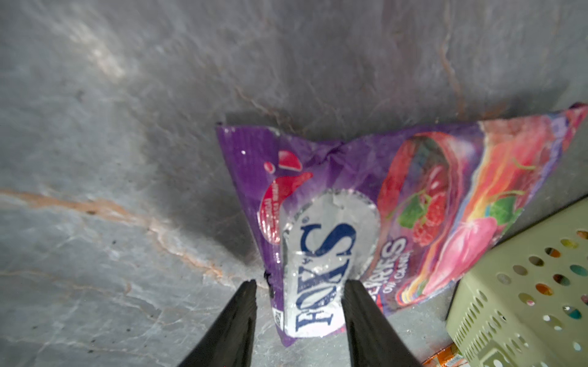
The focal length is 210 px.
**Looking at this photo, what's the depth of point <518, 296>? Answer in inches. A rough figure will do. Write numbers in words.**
Six inches

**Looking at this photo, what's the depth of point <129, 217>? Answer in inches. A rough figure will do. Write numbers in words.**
Three inches

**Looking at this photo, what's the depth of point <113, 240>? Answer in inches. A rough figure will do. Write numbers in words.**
Three inches

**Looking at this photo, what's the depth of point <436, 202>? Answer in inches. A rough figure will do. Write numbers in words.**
Three inches

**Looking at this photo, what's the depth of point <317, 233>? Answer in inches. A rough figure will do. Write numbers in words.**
Three inches

